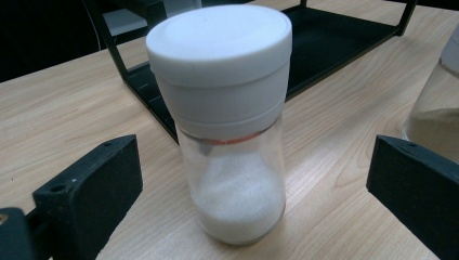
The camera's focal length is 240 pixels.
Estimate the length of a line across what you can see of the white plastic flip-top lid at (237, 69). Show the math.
Real size ≈ 4.9 cm
Opposite edges: (159, 84), (289, 60)
Apparent size = sqrt((289 - 159)^2 + (84 - 60)^2) = 132 px
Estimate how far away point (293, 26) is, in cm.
41.5
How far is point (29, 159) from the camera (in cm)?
24.3
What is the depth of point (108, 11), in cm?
163.9
